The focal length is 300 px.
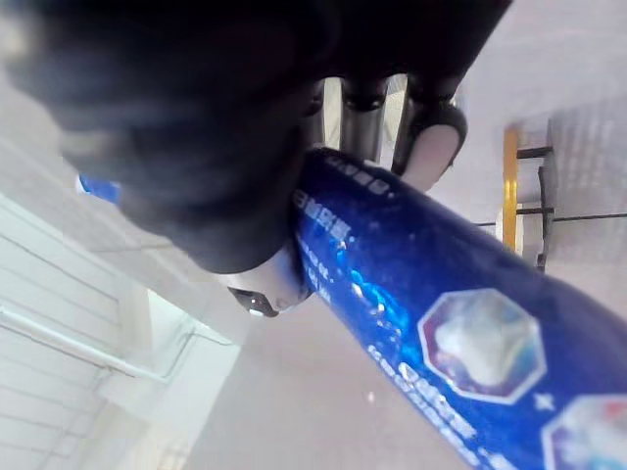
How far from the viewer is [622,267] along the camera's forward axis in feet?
1.57

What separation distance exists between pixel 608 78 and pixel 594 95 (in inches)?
0.78

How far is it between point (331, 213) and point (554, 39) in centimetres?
38.0

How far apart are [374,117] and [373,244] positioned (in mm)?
60

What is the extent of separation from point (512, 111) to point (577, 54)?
7.7 centimetres

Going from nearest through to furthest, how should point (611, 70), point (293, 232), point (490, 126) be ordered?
point (293, 232) < point (611, 70) < point (490, 126)

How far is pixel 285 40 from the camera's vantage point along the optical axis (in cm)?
4.7

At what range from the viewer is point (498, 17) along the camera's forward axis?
0.210 ft

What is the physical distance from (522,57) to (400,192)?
14.43 inches

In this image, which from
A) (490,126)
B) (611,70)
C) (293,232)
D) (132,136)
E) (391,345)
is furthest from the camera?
(490,126)

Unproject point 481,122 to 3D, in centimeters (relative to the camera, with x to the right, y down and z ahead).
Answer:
(22.8, -15.7, 38.3)

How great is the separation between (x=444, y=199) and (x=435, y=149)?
43.8 centimetres

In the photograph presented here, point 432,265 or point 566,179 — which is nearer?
point 432,265

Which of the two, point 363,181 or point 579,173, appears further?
point 579,173

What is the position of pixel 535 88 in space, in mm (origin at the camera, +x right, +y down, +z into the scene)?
(261, -177, 334)

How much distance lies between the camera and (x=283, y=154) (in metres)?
0.06

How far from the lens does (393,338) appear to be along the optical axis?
0.07m

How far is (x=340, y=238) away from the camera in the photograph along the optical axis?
79mm

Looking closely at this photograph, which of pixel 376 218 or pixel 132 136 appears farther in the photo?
pixel 376 218

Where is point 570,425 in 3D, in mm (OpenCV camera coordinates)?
(40, 28, 44)

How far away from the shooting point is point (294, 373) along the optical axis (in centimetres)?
82.1

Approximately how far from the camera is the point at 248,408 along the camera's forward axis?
0.85m

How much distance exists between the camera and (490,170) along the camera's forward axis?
16.98 inches
